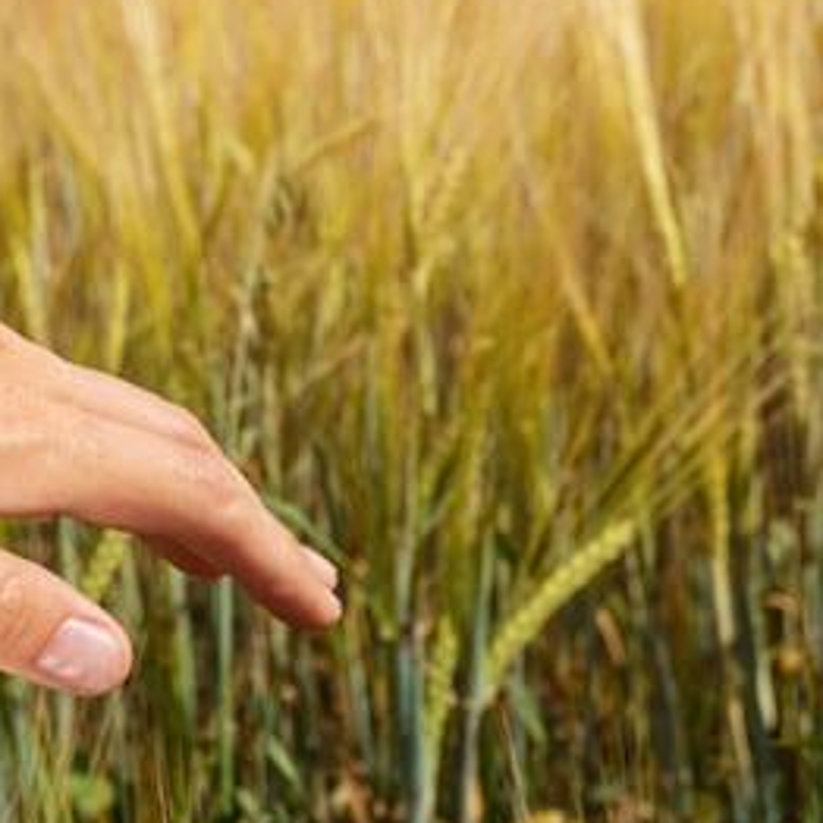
Tell me the distance from the camera to the green wheat ear @ (557,595).
A) 831mm
B) 540mm
A
What's the distance to the point at (98,472) from the camera position?
A) 691mm
B) 326mm
C) 153mm
D) 1466mm
A
Would the point at (532,331) be farther from the viewpoint than the point at (26,620)?
A) No
B) Yes
B
Measure the point at (532,331) to the green wheat ear @ (557,595), straight line.
A) 66mm
B) 309mm
C) 185mm
D) 111mm
D
What's the depth of the point at (281,570) in this frame?
A) 1435mm
B) 706mm
C) 2917mm
D) 5928mm
B
